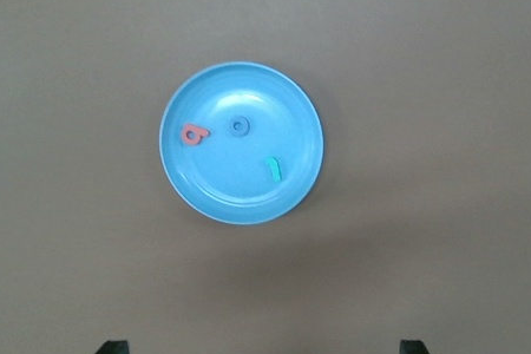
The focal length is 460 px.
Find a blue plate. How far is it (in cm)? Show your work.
Pixel: (210, 201)
Endpoints: (205, 70), (278, 216)
Size in the image = sqrt((278 - 205)**2 + (216 - 70)**2) = 163 px
True size ~ 19.7 cm
Depth = focal length * true size / size in the image = 460 * 19.7 / 163 = 55.6 cm
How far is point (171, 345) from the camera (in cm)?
63.2
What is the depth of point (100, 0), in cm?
54.3
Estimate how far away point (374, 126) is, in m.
0.571
